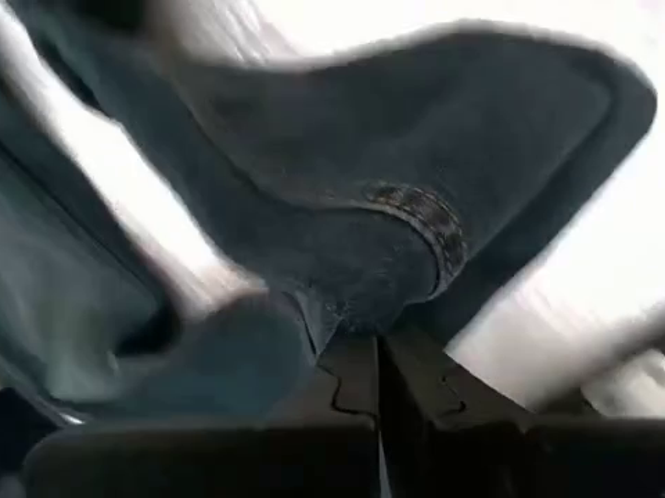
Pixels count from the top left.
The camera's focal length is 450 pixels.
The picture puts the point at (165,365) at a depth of 13.5 inches.
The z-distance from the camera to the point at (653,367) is 10.2 inches.
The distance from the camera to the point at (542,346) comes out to 11.1 inches.
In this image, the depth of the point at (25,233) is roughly 13.6 inches.
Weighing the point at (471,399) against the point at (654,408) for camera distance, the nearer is the point at (471,399).
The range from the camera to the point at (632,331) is 10.3 inches.
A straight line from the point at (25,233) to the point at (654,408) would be 17.4 inches long.
